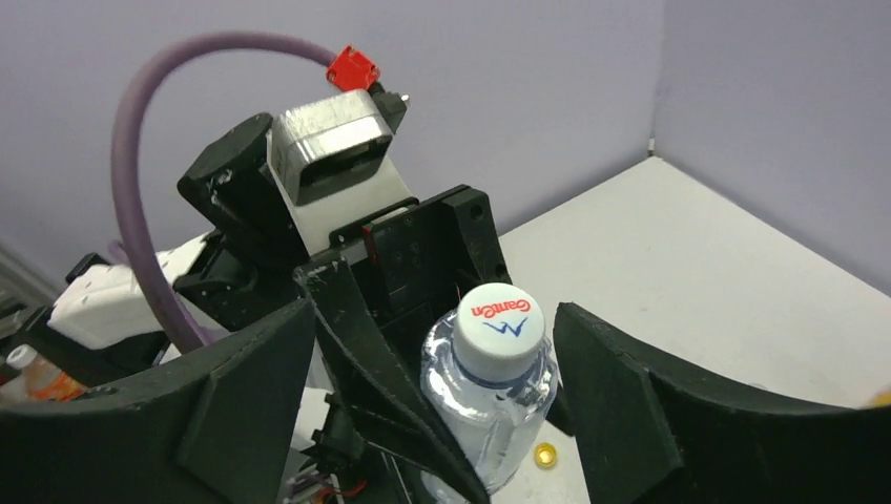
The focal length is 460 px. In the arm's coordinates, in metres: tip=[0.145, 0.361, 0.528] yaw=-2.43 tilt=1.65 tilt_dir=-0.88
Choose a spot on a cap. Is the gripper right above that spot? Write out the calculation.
Cap: pixel (497, 318)
Where the gripper would land: (450, 350)
Gap right in the image: about 0.020 m
Gap up in the image: about 0.003 m
Image right, in the arm's axes = (cos(yaw), sin(yaw)) = (cos(-2.43), sin(-2.43)) = (-0.757, -0.653)
Image up, in the arm's axes = (-sin(yaw), cos(yaw)) = (0.653, -0.757)
Move = gap right * image right + gap up * image up = 0.020 * (-0.757, -0.653) + 0.003 * (0.653, -0.757) = (-0.013, -0.015) m
New position = tip + move = (0.145, 0.361) + (-0.013, -0.015) = (0.132, 0.346) m
Length of the move = sqrt((-0.013)^2 + (-0.015)^2) = 0.01985 m
Lined up (within 0.02 m)? 0.01985 < 0.02, so yes
